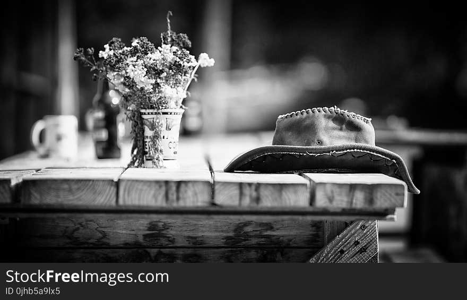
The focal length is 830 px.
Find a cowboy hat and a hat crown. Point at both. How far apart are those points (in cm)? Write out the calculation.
Cowboy hat: at (322, 147), depth ≈ 150.7 cm
Hat crown: at (323, 128), depth ≈ 155.1 cm
Gap across the image ≈ 3.6 cm
Depth gap = 155.1 - 150.7 = 4.4 cm
Distance = √(gap across the image² + depth gap²) = √(3.6² + 4.4²) = 5.7 cm
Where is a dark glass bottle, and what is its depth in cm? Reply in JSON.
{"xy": [105, 122], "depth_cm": 211.9}
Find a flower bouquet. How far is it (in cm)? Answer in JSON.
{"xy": [149, 88], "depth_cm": 162.9}
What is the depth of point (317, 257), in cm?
158.7
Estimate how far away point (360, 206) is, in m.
1.399
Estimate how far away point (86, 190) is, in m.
1.398
